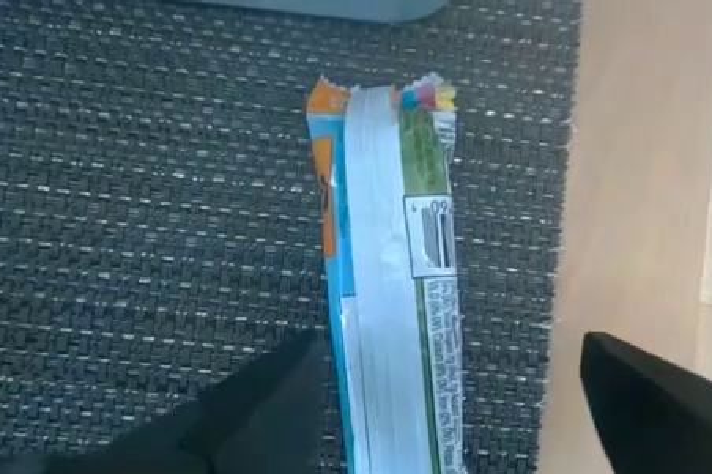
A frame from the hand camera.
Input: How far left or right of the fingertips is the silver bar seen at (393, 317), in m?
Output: 0.013 metres left.
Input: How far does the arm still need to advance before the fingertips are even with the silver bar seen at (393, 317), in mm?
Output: Around 11 millimetres.
